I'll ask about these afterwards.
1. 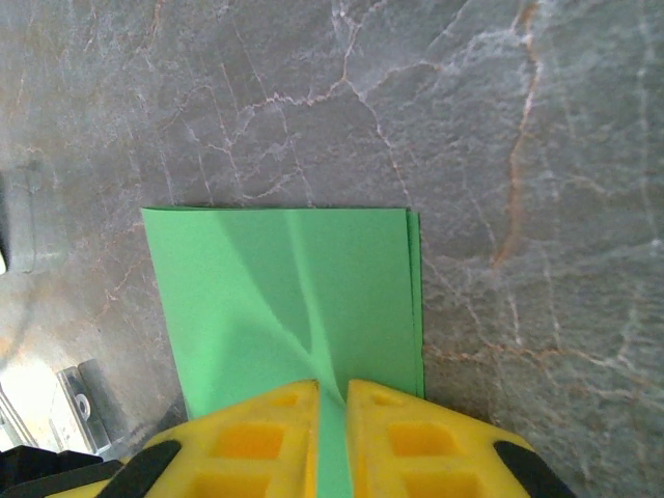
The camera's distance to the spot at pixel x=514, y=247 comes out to 6.2cm.
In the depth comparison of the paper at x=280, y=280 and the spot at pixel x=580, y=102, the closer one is the spot at pixel x=580, y=102.
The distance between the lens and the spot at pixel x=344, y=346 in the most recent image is 8.9cm.
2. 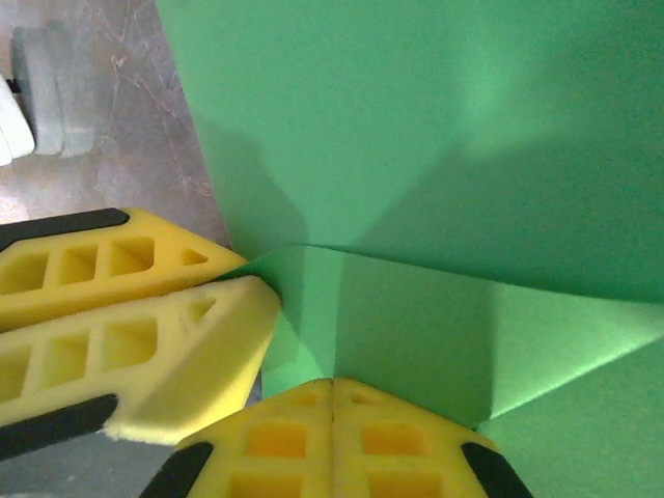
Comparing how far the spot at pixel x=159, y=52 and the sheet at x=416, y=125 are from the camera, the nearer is the sheet at x=416, y=125.
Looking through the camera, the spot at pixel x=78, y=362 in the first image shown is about 24.8cm away.
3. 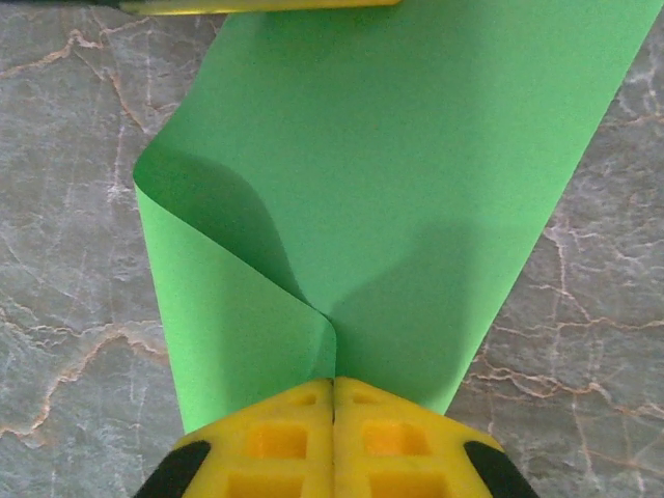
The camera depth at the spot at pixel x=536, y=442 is 8.6cm.
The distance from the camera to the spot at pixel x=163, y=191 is 11.1cm.
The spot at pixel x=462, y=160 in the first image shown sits 6.5cm from the camera.
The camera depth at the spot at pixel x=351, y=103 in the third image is 9.6cm.
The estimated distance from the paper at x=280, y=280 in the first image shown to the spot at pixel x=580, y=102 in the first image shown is 6.9cm.
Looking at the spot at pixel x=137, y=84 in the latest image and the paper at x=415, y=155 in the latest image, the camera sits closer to the paper at x=415, y=155 in the latest image.
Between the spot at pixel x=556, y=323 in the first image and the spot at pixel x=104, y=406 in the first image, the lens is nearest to the spot at pixel x=556, y=323 in the first image.
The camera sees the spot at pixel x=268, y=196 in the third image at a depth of 10.2cm.
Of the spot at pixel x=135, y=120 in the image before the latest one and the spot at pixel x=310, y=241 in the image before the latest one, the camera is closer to the spot at pixel x=310, y=241 in the image before the latest one.
